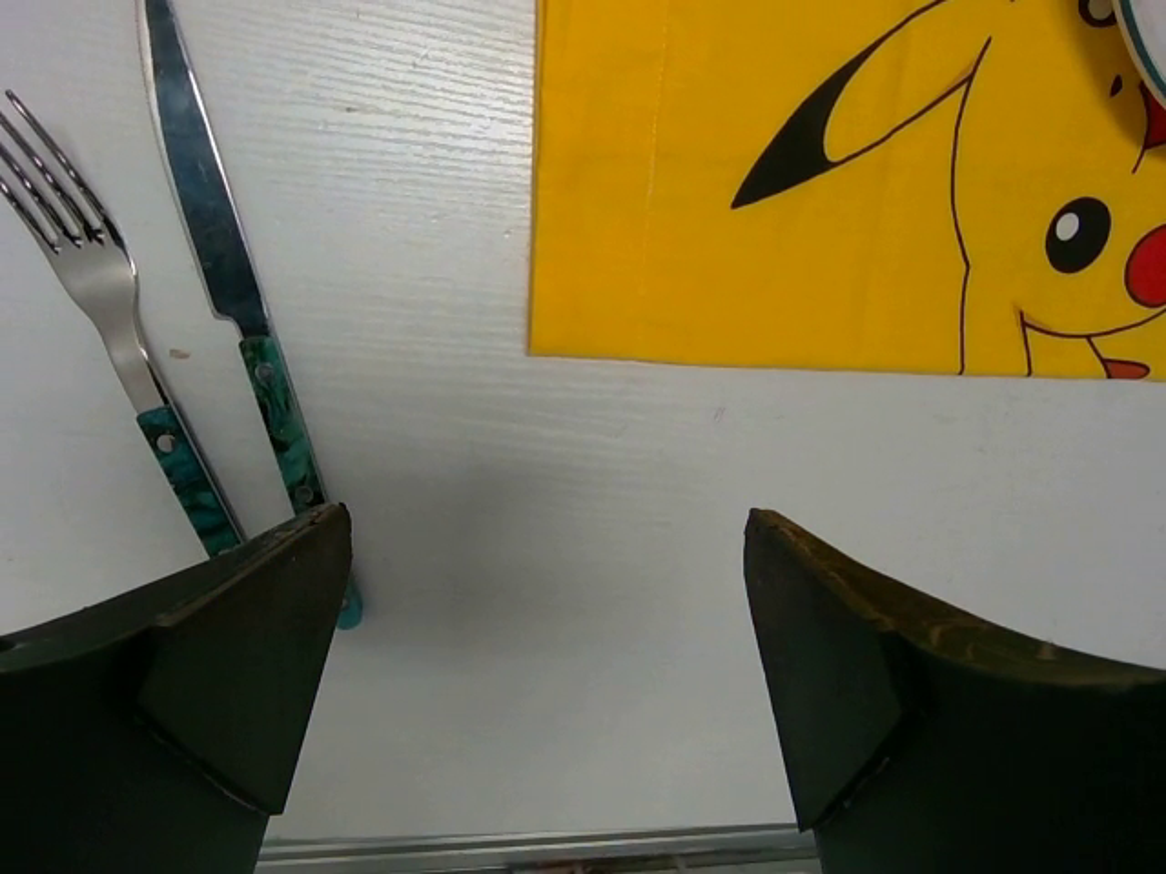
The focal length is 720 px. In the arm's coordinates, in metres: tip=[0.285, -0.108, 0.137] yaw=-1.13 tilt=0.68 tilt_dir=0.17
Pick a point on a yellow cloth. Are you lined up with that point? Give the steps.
Yellow cloth: pixel (950, 204)
Where the gripper would land if it went straight down: (487, 413)
Offset right in the picture ~ 0.180 m
Offset up in the picture ~ 0.077 m
Picture right, in the arm's axes = (cos(yaw), sin(yaw)) = (cos(-1.13), sin(-1.13)) = (0.427, -0.904)
Picture up, in the arm's axes = (-sin(yaw), cos(yaw)) = (0.904, 0.427)
Move = offset right * picture right + offset up * picture up = 0.180 * (0.427, -0.904) + 0.077 * (0.904, 0.427) = (0.146, -0.130) m
Target = tip + move = (0.285, -0.108) + (0.146, -0.130) = (0.431, -0.238) m
Length of the move = sqrt(0.146**2 + (-0.130)**2) = 0.195 m
Lined up (within 0.02 m)? 0.195 >= 0.02, so no
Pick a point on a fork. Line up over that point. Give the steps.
Fork: pixel (75, 232)
Where the gripper would land if it went straight down: (487, 413)
Offset right in the picture ~ -0.132 m
Offset up in the picture ~ 0.065 m
Picture right, in the arm's axes = (cos(yaw), sin(yaw)) = (cos(-1.13), sin(-1.13)) = (0.427, -0.904)
Picture up, in the arm's axes = (-sin(yaw), cos(yaw)) = (0.904, 0.427)
Move = offset right * picture right + offset up * picture up = -0.132 * (0.427, -0.904) + 0.065 * (0.904, 0.427) = (0.002, 0.147) m
Target = tip + move = (0.285, -0.108) + (0.002, 0.147) = (0.287, 0.039) m
Length of the move = sqrt(0.002**2 + 0.147**2) = 0.147 m
Lined up already (within 0.02 m)? 0.147 >= 0.02, so no
